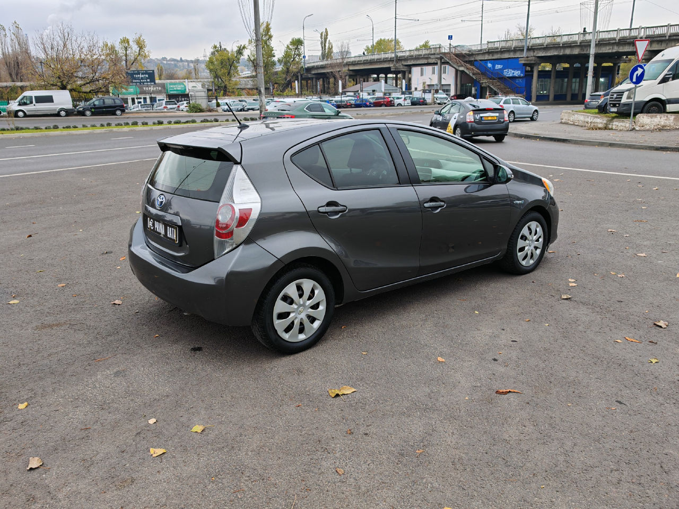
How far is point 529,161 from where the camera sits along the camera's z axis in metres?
14.3

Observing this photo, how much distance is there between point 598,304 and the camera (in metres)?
4.83

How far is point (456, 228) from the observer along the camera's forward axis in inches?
189

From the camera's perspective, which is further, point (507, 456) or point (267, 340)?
point (267, 340)

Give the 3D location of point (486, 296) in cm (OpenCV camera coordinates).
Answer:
(135, 39, 504)

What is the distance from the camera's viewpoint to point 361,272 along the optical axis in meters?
4.23

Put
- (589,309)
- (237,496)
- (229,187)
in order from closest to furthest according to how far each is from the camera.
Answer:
(237,496)
(229,187)
(589,309)

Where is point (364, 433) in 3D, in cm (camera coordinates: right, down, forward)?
(14, 99, 304)

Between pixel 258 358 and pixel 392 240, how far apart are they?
139 centimetres

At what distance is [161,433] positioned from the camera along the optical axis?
305 cm

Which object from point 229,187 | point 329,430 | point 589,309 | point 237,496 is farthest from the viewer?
point 589,309

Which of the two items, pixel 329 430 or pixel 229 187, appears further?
pixel 229 187

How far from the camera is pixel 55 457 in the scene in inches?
112

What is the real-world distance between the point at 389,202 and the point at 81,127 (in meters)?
31.1

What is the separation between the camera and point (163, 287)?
3.95 m

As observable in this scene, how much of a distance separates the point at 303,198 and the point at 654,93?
882 inches

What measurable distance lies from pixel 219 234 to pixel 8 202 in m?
7.89

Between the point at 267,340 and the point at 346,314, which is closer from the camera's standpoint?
the point at 267,340

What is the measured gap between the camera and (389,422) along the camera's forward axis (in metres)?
3.13

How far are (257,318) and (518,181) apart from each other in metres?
3.06

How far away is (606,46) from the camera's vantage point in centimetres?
5766

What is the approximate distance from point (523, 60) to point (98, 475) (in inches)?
2861

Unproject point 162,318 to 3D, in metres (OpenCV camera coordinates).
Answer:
(-1.50, 0.54, 4.62)
